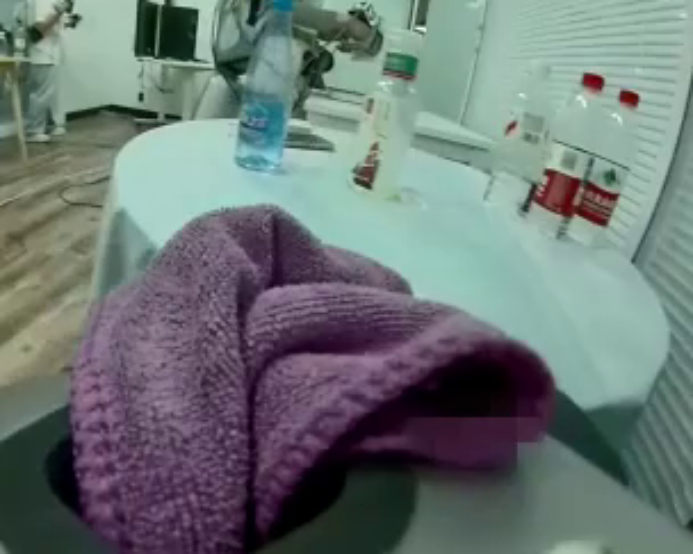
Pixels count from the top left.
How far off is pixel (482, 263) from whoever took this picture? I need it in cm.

37.4 cm

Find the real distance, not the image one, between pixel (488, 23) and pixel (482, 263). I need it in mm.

1443 mm

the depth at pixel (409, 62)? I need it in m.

0.385 m

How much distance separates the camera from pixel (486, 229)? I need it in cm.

47.6 cm

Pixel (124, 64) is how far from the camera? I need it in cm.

305.7 cm

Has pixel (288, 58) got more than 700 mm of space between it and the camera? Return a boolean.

false

